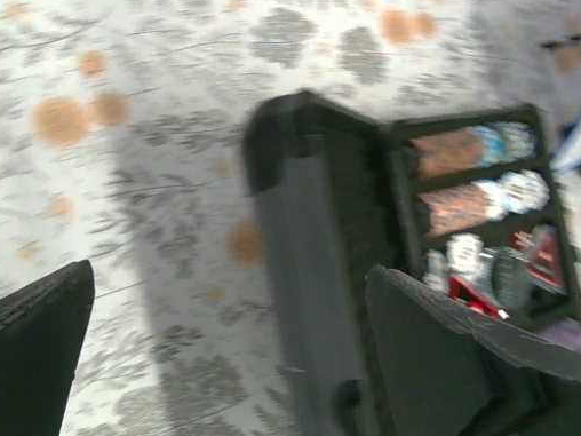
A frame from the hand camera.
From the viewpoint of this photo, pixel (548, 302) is 0.534 metres away.
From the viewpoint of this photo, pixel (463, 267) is 0.473 metres away.
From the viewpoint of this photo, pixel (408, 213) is 0.447 metres away.
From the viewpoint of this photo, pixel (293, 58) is 0.470 metres away.
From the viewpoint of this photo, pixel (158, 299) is 0.388 metres away.
